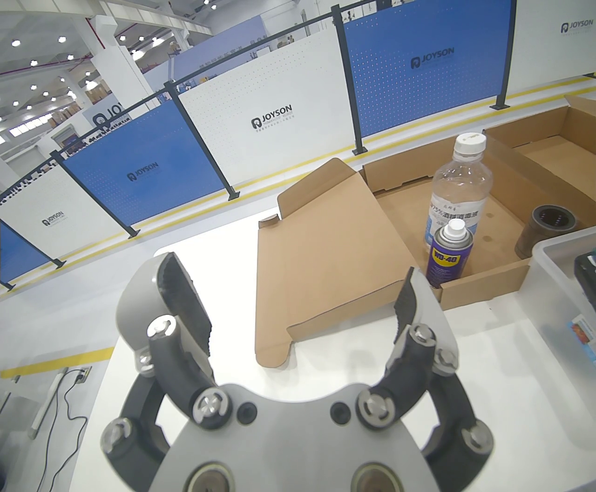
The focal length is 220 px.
Now find how far the cardboard box at (326, 242) is from the spot at (363, 104).
Answer: Roughly 7.4 ft.
How far from the camera would you say the spot at (117, 394) is?
Answer: The camera is 1.3 ft from the spot at (117, 394).
Tell me the distance between the camera and the spot at (283, 217).
Answer: It's about 1.8 ft away.
I want the one farther from the camera, the cardboard box at (326, 242) or the spot at (178, 67).
Answer: The spot at (178, 67) is further.
Who's farther from the camera here, the spot at (71, 410) or the spot at (106, 252)?
Answer: The spot at (106, 252) is deeper.
Depth to the spot at (363, 104), please.
Answer: Approximately 6.8 ft.
Judging from the image, how far is the spot at (283, 217) from the spot at (117, 394)?
Answer: ~1.6 ft
